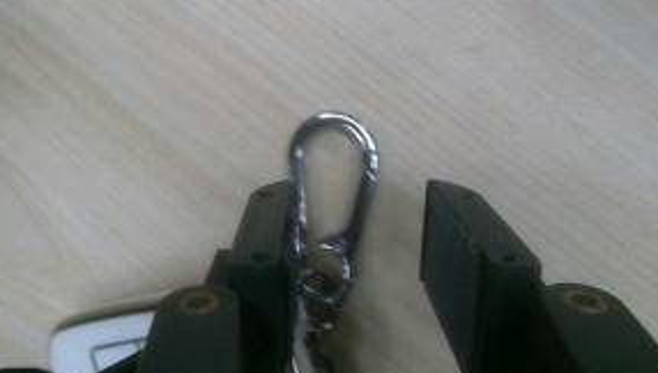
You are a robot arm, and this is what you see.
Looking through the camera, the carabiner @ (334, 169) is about 12.5 centimetres away.
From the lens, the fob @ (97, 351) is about 9.7 centimetres away.
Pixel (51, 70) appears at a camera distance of 13.1 centimetres.
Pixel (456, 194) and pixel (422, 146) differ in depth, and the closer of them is pixel (456, 194).
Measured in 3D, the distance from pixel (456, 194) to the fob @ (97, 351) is 7.5 centimetres.
